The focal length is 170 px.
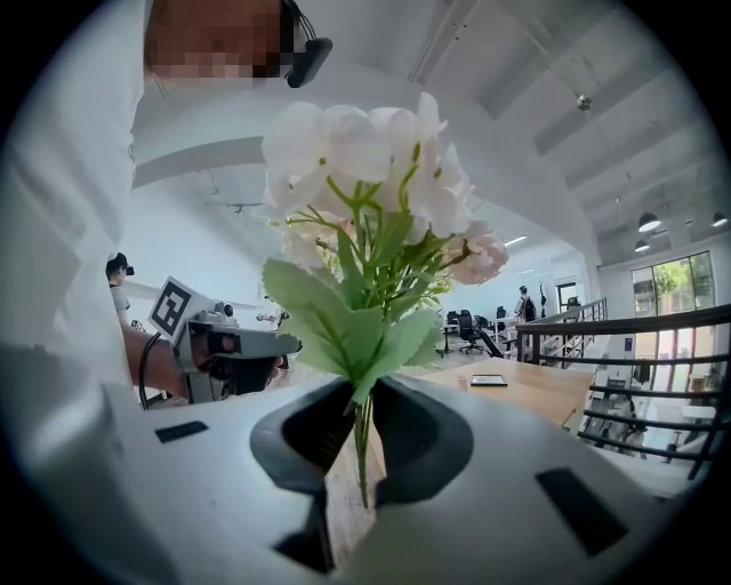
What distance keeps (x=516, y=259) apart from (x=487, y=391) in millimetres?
5916

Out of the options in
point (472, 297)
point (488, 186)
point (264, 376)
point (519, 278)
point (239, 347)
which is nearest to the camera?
point (239, 347)

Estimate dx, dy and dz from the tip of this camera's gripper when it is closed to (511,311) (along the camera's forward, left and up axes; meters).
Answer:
(4.494, -4.698, -0.627)

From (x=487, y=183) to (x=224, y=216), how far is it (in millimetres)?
4615

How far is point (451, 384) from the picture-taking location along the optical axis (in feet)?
2.71

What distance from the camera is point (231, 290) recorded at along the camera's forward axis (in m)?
3.70

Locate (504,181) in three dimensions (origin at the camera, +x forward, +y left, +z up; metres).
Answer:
(1.144, -1.238, 0.979)

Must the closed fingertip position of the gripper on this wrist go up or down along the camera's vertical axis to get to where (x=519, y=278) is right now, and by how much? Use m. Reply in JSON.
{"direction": "up", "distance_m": 0.438}

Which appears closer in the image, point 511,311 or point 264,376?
point 264,376

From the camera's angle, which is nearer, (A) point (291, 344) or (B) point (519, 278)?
(A) point (291, 344)

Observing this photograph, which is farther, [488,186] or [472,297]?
[472,297]

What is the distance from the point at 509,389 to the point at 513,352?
1.49 m

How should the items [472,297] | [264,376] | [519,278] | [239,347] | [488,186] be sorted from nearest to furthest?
[239,347]
[264,376]
[488,186]
[519,278]
[472,297]

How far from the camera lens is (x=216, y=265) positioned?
3.12m

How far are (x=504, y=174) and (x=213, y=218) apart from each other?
488.7 cm

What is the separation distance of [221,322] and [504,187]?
1915 mm

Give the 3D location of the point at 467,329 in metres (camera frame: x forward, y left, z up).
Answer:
(4.042, -2.636, -1.020)

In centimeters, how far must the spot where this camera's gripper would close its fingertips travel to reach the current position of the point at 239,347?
15.1

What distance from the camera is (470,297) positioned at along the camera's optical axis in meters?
5.93

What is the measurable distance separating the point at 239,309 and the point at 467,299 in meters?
7.52

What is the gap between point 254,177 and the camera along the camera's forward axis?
224.4 centimetres

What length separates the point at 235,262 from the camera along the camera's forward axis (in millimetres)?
3881

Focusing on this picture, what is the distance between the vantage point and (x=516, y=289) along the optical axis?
14.667 feet

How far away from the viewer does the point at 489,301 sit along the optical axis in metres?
5.39

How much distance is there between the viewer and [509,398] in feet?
1.84

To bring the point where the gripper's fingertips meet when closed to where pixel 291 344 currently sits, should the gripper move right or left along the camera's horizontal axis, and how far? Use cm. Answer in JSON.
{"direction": "left", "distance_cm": 8.2}

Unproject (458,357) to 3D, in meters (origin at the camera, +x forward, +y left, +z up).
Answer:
(3.630, -2.176, -1.571)
